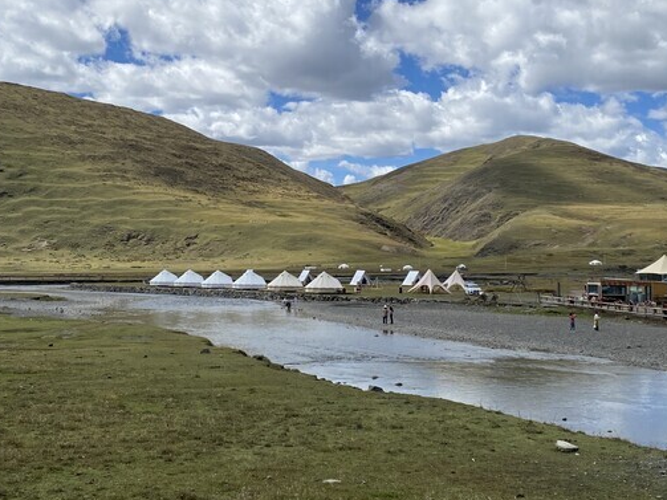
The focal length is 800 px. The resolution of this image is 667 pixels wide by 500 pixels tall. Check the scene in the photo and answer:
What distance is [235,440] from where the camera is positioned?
842 inches

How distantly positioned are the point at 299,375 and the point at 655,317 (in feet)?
158

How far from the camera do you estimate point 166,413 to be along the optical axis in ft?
81.5

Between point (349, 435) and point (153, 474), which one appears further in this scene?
point (349, 435)

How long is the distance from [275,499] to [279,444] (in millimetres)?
5334

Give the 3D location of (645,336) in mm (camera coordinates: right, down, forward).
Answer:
(23840, 6581, 61740)

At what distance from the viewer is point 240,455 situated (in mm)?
19731

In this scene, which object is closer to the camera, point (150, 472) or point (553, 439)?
point (150, 472)

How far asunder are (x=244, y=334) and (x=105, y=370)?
2957 cm

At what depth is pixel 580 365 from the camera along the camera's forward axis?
47.1 meters

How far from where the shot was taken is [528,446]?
73.6 ft

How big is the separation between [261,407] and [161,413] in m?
3.42

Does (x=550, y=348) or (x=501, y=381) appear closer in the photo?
(x=501, y=381)

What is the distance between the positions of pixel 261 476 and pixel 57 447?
5620mm

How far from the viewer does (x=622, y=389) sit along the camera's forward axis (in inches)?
1490

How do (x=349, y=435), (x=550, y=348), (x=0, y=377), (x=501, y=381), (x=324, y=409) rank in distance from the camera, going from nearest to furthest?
1. (x=349, y=435)
2. (x=324, y=409)
3. (x=0, y=377)
4. (x=501, y=381)
5. (x=550, y=348)

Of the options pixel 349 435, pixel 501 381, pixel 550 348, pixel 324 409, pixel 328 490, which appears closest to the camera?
pixel 328 490

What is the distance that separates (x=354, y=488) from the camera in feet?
55.7

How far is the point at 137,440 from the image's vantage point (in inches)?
820

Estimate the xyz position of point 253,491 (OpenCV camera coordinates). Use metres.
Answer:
(-1.62, 4.88, 16.38)

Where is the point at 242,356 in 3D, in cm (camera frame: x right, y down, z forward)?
(-494, 571, 4320)

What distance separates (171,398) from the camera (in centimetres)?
2749

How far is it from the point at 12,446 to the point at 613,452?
1568cm
